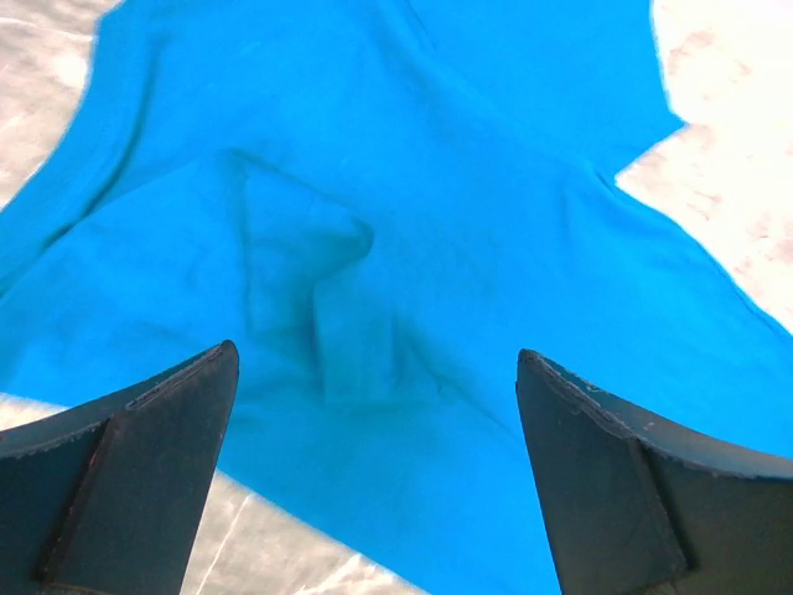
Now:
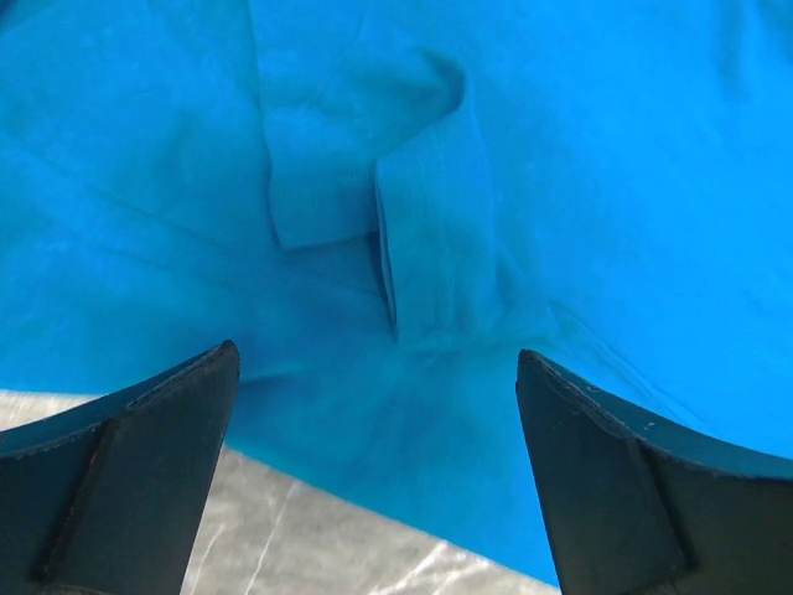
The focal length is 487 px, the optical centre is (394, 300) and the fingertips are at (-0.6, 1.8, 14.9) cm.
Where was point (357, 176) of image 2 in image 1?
[302, 290]
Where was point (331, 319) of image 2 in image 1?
[281, 379]
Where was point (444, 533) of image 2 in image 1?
[359, 546]
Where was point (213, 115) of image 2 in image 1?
[218, 251]
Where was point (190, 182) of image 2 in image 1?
[199, 287]
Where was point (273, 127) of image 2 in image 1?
[254, 258]
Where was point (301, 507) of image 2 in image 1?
[252, 514]
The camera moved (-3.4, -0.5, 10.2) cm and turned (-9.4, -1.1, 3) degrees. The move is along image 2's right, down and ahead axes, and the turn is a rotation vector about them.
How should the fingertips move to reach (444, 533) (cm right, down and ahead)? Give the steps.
Same point in image 1: (359, 546)
Lens distortion: small
With the camera's turn undone = (359, 546) rotated by (9.4, 1.1, -3) degrees = (380, 454)
Parallax in y = 454 - 533 = -79 px
Pixels from centre = 454 - 300 = 154 px
Depth = (focal length * move down - pixels from centre * move ahead) / parallax = (487 * (-0.5) - 154 * 10.2) / (-79) = (-243.5 - 1570.8) / (-79) = -1814.3 / (-79) = 23.0 cm
Right of the camera: about 2.3 cm
Down from the camera: about 11.1 cm
From the fingertips = (right, down, depth) - fingertips = (2.3, 11.1, 23.0) - (-0.6, 1.8, 14.9) = (2.9, 9.3, 8.1) cm
Between the fingers? no
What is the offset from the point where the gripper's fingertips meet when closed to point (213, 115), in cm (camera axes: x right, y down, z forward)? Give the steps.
Same point in image 1: (218, 251)
Lens distortion: small
With the camera's turn undone = (218, 251) rotated by (9.4, 1.1, -3) degrees = (219, 178)
Parallax in y = 178 - 115 = 63 px
Pixels from centre = 178 - 300 = -122 px
Depth = (focal length * move down - pixels from centre * move ahead) / parallax = (487 * (-0.5) - (-122) * 10.2) / 63 = (-243.5 - (-1244.4)) / 63 = 1000.9 / 63 = 15.9 cm
Right of the camera = (x - centre x) * depth / focal length = (213 - 394) * 15.9 / 487 = -5.9 cm
Down from the camera = (y - centre y) * depth / focal length = (115 - 300) * 15.9 / 487 = -6.0 cm
From the fingertips = (right, down, depth) - fingertips = (-5.9, -6.0, 15.9) - (-0.6, 1.8, 14.9) = (-5.3, -7.8, 1.0) cm
Between the fingers? no
